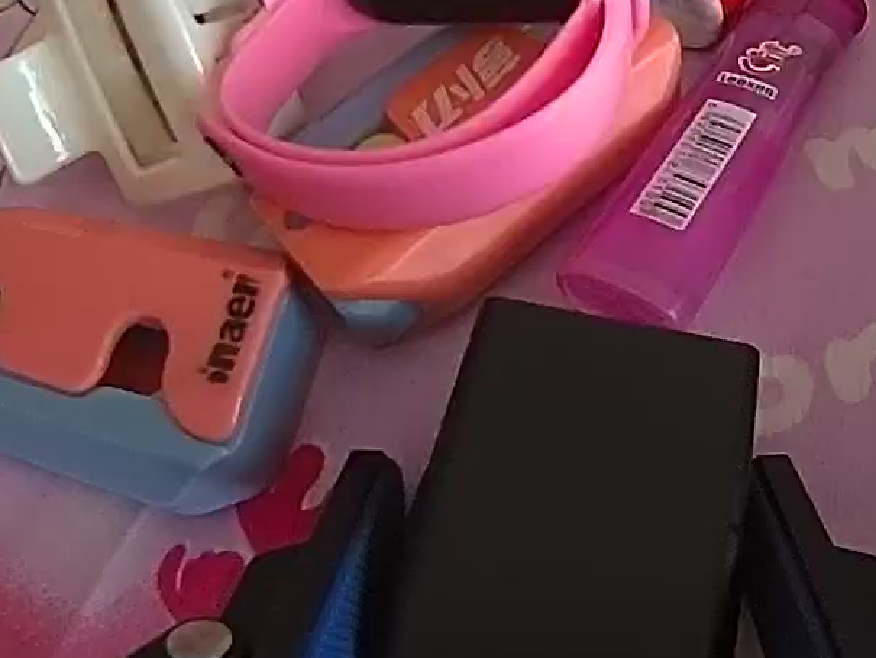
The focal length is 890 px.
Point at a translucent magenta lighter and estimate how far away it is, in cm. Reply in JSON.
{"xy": [713, 147], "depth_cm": 13.2}
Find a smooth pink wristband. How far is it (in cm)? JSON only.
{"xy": [427, 102], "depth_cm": 13.8}
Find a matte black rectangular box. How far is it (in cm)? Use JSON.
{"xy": [582, 507], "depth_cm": 10.1}
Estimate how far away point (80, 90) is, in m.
0.142
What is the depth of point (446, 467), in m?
0.104
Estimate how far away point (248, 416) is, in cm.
11.7
